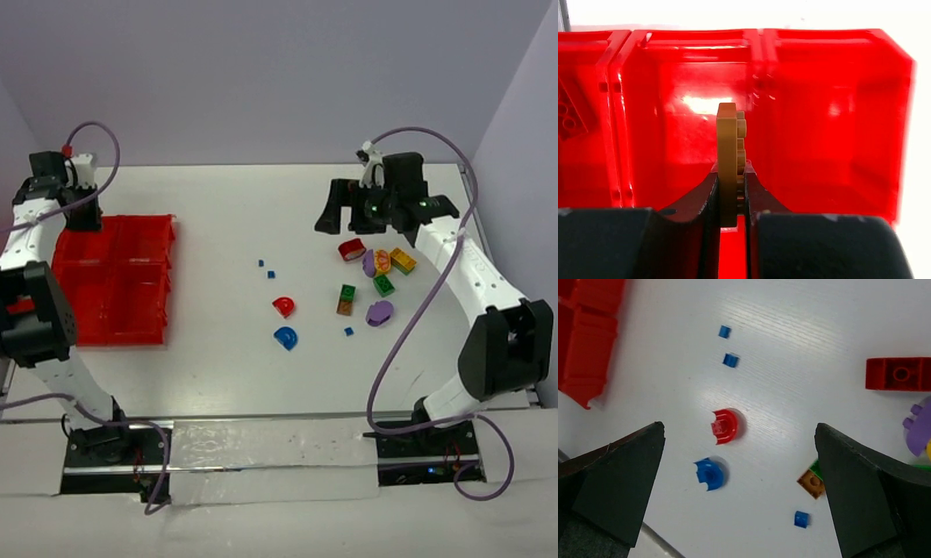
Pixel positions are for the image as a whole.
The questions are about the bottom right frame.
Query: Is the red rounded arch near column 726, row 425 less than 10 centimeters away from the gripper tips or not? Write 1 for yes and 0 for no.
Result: 0
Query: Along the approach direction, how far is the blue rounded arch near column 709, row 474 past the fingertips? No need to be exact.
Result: 8 centimeters.
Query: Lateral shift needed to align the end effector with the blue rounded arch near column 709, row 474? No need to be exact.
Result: Left 5 centimeters.
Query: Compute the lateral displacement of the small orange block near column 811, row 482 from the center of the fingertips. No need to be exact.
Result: Right 8 centimeters.
